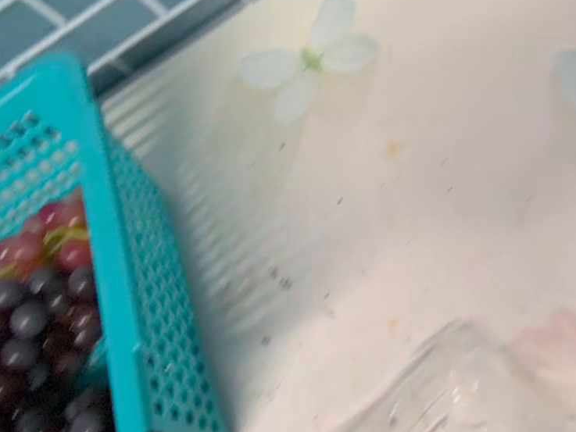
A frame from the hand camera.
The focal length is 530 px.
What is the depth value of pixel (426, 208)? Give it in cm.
roughly 30.7 cm
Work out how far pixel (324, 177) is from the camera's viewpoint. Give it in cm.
roughly 35.2 cm
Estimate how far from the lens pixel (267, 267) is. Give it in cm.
roughly 35.2 cm
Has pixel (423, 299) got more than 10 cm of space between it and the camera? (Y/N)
Y
